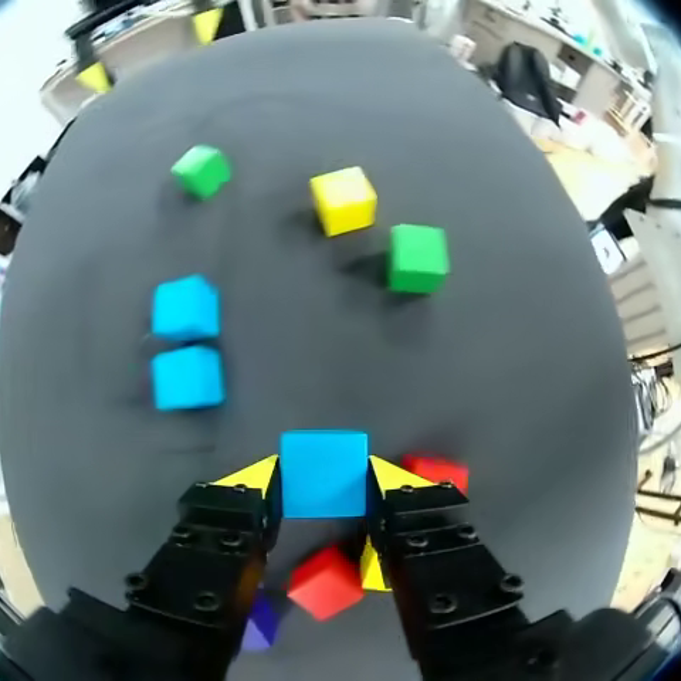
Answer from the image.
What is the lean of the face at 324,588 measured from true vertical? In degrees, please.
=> 89
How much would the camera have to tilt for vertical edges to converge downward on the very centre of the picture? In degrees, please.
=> 12
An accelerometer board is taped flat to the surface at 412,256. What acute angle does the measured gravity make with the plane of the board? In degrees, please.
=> 90
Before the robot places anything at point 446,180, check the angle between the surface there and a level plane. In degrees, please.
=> 0
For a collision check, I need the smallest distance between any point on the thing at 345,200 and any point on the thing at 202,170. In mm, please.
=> 83
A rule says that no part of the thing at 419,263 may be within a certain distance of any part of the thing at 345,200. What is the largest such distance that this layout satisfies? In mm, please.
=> 20
